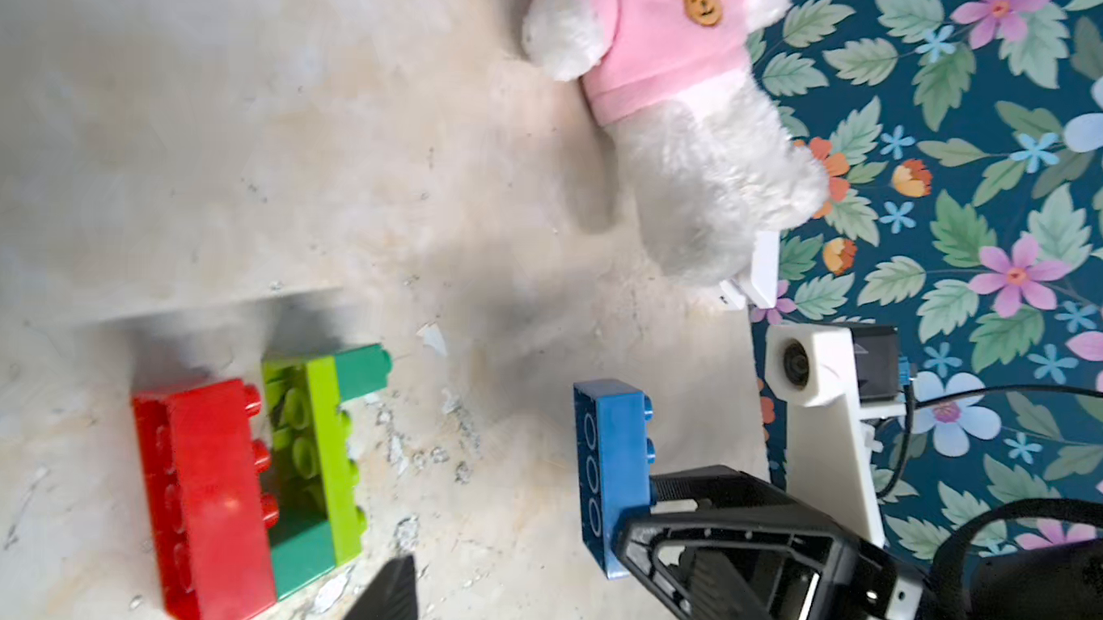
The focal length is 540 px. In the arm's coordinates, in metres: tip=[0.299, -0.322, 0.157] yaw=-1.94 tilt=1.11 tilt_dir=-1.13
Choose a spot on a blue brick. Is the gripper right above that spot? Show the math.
Blue brick: pixel (614, 411)
Going straight down, the gripper lands at: (257, 517)
Offset right in the picture ≈ 0.080 m
Offset up in the picture ≈ 0.028 m
Picture right, in the arm's axes = (cos(yaw), sin(yaw)) = (cos(-1.94), sin(-1.94)) = (-0.361, -0.933)
Picture up, in the arm's axes = (-sin(yaw), cos(yaw)) = (0.933, -0.361)
Move = offset right · picture right + offset up · picture up = 0.080 · (-0.361, -0.933) + 0.028 · (0.933, -0.361) = (-0.003, -0.085) m
Goal = tip + move = (0.299, -0.322) + (-0.003, -0.085) = (0.296, -0.407) m
Length of the move = √((-0.003)² + (-0.085)²) = 0.085 m
Lined up (within 0.02 m)? 0.085 ≥ 0.02, so no
